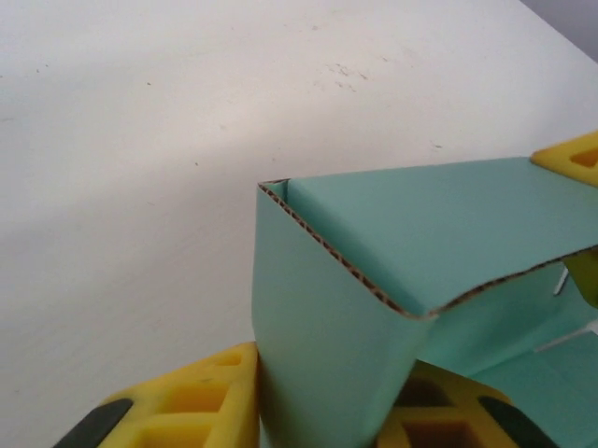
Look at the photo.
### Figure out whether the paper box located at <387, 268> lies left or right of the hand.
right

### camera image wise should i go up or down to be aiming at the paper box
up

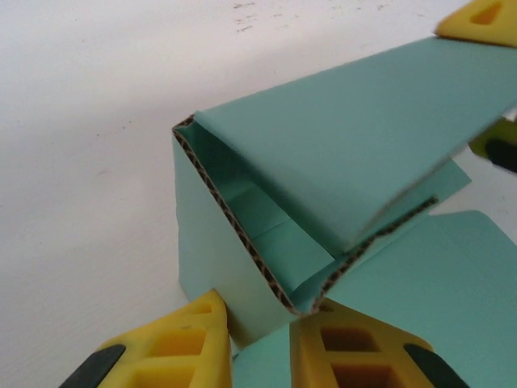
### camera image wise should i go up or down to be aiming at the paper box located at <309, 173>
up

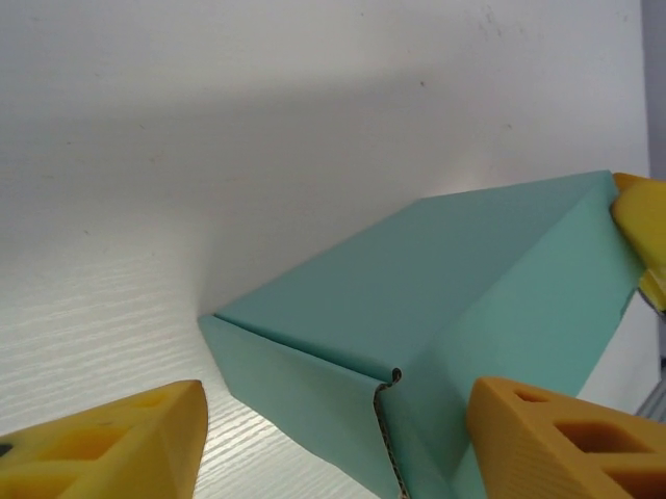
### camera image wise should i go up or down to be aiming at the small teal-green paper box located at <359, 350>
up

